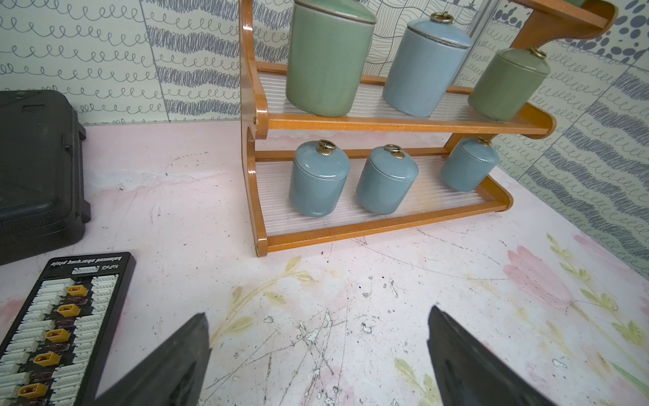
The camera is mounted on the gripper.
tcp to the charging board seen at 67,316 along the approach axis, how far
(in mm)
Answer:
~71 mm
left or right to line up w/ the charging board seen at 67,316?
Answer:
left
